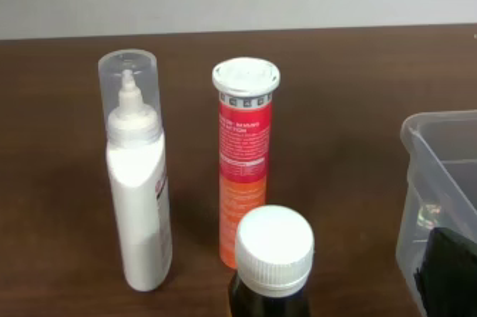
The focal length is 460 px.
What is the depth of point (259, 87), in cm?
23.0
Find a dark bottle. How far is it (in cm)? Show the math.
Position in the image: (275, 239)
Edge pixels: (234, 276), (307, 277)
Size in pixels = sqrt((307 - 234)^2 + (277 - 276)^2) = 73 px
Real size ≈ 2.8 cm
Distance = focal length * real size / size in pixels = 460 * 2.8 / 73 = 17.6 cm
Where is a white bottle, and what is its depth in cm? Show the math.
Position in the image: (135, 148)
Edge pixels: (111, 182), (165, 178)
Size in pixels = sqrt((165 - 111)^2 + (182 - 178)^2) = 54 px
Real size ≈ 2.8 cm
Distance = focal length * real size / size in pixels = 460 * 2.8 / 54 = 23.9 cm
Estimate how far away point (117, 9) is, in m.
0.609
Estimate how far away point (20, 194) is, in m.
0.366
